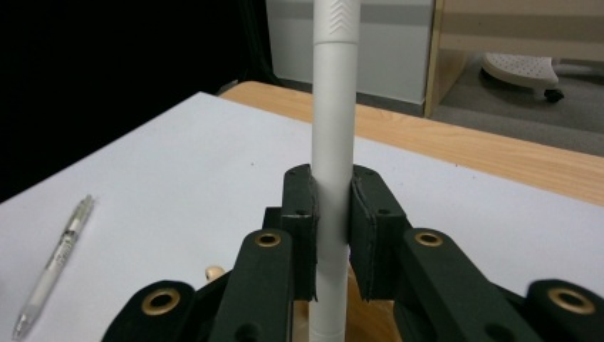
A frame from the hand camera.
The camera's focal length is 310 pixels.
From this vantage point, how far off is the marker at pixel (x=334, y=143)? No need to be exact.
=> approximately 4 in
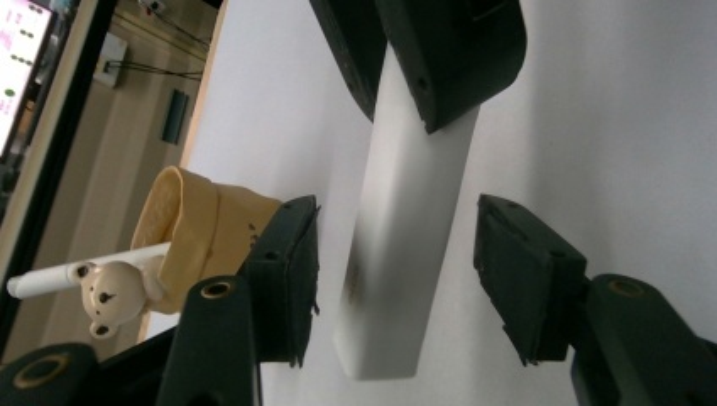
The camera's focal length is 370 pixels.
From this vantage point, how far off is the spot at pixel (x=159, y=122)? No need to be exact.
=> approximately 48 in
